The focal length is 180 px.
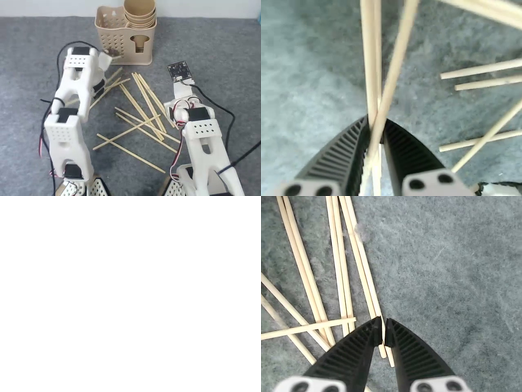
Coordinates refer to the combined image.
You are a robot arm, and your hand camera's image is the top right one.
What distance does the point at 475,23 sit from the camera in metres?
0.124

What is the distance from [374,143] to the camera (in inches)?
4.79

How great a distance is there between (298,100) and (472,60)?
0.138 m

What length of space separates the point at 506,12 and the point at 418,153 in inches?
4.31

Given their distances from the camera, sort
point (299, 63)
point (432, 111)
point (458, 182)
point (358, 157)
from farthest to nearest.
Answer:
point (432, 111) → point (299, 63) → point (358, 157) → point (458, 182)

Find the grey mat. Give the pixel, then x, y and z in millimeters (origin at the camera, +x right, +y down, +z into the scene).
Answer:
(310, 73), at (-58, -19, 132)

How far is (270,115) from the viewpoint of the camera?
15.0 cm

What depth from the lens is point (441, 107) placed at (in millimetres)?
164

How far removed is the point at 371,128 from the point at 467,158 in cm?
13.9

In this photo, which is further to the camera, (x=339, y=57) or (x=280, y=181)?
(x=280, y=181)

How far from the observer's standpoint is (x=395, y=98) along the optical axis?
15.3cm

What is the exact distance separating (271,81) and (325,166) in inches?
3.36

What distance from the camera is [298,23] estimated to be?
0.112 m

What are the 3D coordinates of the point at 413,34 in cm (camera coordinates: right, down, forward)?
(1.5, -4.3, 12.3)

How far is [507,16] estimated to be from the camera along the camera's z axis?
0.124 m

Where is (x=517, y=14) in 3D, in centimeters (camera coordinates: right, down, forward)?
(8.6, -5.7, 12.4)

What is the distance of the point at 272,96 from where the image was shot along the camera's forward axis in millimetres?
140

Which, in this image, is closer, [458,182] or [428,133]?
[458,182]
